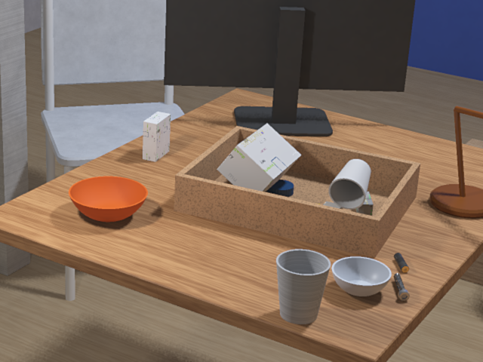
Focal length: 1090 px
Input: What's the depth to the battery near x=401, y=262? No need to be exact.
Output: about 1.9 m
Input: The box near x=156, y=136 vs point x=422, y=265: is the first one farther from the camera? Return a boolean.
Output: true
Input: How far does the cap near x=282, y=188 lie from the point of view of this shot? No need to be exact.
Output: about 2.2 m
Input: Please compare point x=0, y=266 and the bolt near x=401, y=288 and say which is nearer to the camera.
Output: the bolt near x=401, y=288
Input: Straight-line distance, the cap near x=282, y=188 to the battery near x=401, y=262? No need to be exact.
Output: about 0.3 m
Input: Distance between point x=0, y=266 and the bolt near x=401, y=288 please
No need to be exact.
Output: about 1.8 m
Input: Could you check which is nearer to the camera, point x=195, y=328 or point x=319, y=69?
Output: point x=319, y=69
